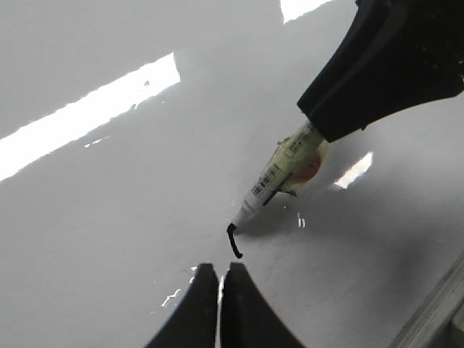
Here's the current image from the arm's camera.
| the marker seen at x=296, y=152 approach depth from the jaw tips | 4.7 inches |
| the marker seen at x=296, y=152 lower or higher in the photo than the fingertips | higher |
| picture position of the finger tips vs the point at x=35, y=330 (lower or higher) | higher |
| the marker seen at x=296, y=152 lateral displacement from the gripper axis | right: 1.8 inches |
